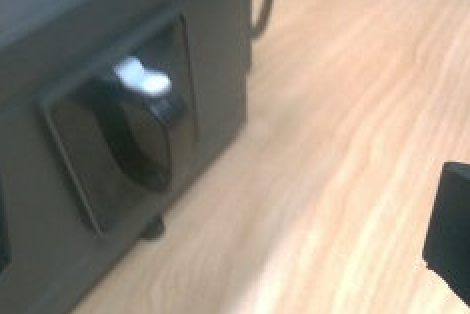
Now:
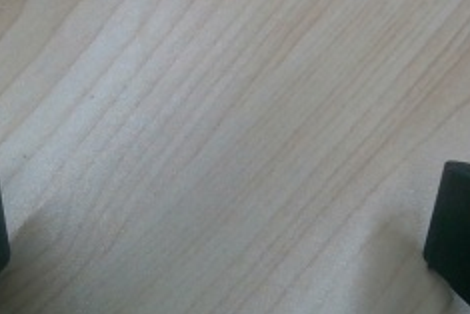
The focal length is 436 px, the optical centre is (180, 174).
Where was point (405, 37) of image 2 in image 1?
out of view
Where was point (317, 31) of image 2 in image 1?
out of view
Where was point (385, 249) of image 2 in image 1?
out of view
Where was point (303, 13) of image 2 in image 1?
out of view
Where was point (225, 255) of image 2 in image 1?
out of view
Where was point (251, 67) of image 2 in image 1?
out of view
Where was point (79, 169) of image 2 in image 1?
out of view
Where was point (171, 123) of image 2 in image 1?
out of view
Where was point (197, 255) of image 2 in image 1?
out of view
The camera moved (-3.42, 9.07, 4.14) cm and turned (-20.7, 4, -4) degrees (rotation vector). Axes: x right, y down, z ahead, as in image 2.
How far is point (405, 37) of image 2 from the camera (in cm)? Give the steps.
In image 1: out of view, so can't triangulate
Estimated depth ~ 13.1 cm
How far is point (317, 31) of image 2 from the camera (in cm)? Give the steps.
In image 1: out of view, so can't triangulate
Estimated depth ~ 13.2 cm
